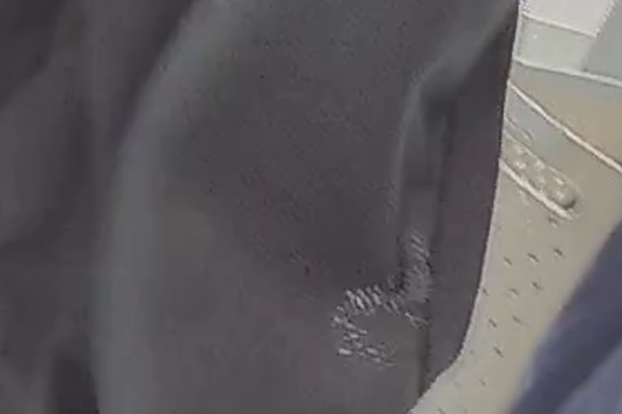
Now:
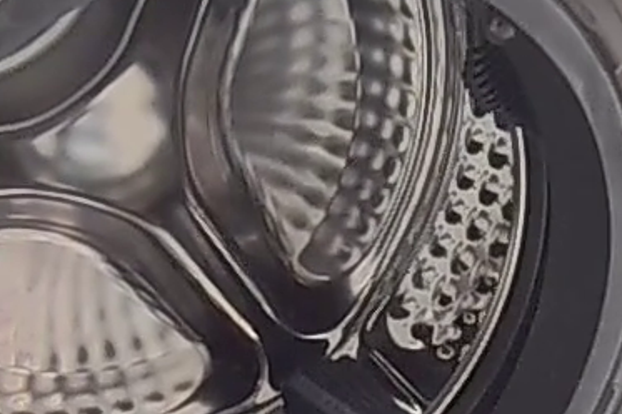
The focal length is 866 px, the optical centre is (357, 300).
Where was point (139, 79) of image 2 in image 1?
out of view
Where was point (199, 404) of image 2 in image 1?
out of view
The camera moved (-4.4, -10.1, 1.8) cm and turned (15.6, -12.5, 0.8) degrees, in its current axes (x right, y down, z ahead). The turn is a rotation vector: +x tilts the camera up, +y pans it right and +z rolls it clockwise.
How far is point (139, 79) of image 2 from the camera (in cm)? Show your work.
Same point in image 1: out of view, so can't triangulate
Depth by eye ≈ 51.3 cm
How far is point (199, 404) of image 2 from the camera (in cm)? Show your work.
Same point in image 1: out of view, so can't triangulate
Depth by eye ≈ 65.3 cm
